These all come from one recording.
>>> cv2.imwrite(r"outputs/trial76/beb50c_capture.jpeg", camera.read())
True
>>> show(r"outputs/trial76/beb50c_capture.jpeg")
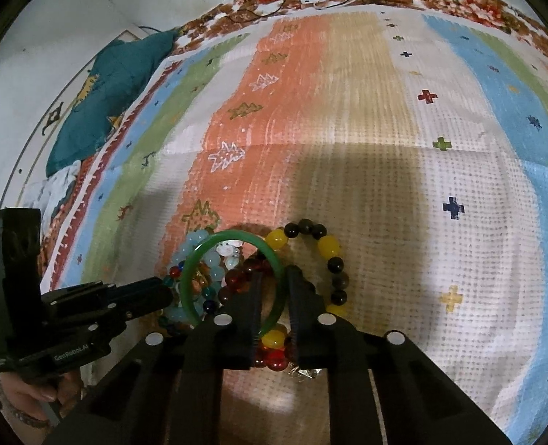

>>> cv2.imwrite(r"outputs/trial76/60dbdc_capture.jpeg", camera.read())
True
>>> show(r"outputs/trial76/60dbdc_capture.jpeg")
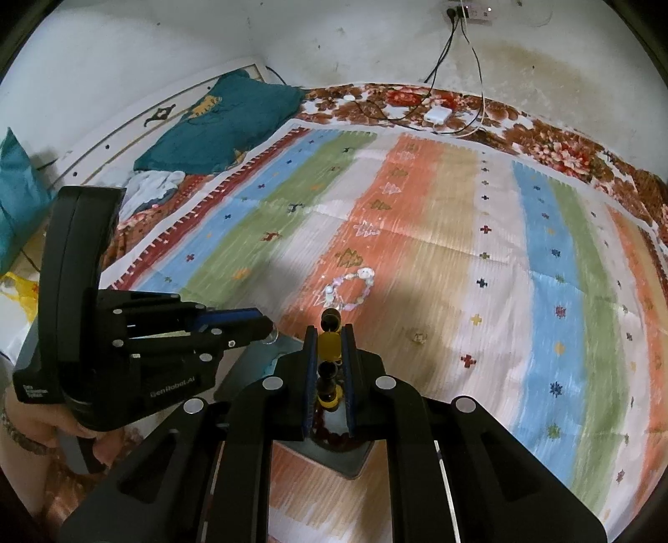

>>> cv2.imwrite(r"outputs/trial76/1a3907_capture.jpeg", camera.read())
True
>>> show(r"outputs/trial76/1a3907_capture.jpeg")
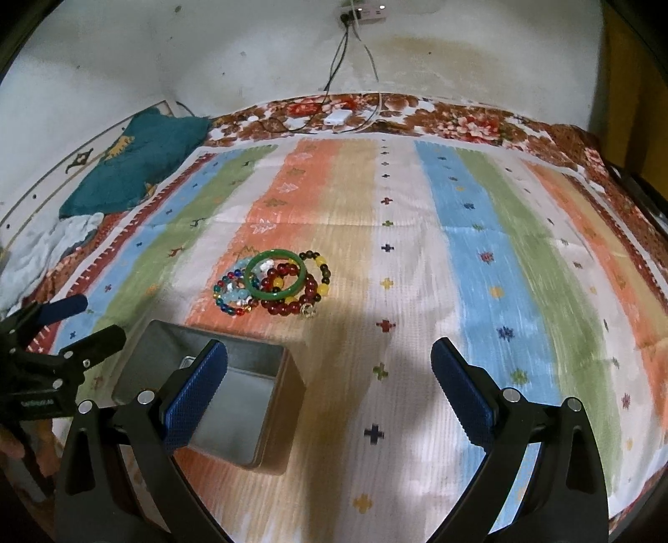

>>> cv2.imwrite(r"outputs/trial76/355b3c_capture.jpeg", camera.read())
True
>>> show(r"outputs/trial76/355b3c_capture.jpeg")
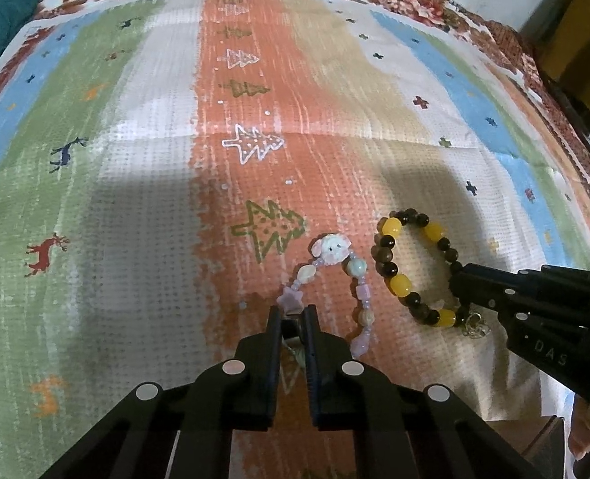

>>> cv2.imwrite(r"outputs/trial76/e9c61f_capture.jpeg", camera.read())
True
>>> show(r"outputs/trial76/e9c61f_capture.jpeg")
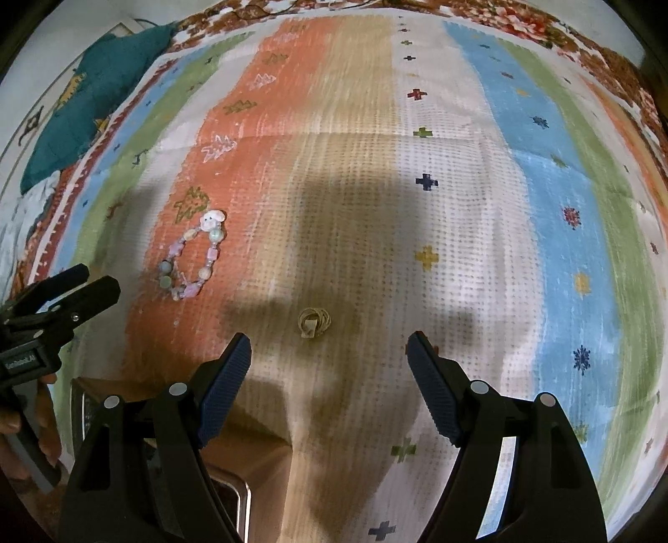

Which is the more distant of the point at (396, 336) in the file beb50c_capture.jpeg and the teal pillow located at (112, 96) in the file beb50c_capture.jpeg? teal pillow located at (112, 96) in the file beb50c_capture.jpeg
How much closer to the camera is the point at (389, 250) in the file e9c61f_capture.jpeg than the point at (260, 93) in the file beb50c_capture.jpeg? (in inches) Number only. 2.9
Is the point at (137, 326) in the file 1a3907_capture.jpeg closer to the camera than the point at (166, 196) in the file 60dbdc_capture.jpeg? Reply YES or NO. YES
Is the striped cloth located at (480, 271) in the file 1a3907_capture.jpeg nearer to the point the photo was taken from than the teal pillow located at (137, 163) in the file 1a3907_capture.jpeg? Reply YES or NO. YES
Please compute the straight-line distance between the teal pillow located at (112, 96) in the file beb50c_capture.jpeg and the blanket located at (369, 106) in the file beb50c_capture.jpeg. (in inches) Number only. 25.2
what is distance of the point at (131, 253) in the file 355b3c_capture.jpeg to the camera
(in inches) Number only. 5.2
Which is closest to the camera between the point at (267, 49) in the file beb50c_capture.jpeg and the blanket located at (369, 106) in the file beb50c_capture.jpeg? blanket located at (369, 106) in the file beb50c_capture.jpeg
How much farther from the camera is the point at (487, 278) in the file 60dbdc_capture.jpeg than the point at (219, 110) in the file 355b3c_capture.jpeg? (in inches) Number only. 4.8
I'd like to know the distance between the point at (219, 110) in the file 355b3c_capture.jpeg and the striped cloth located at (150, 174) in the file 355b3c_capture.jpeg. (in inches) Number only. 3.0
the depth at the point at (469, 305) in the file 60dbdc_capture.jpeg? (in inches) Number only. 11.6
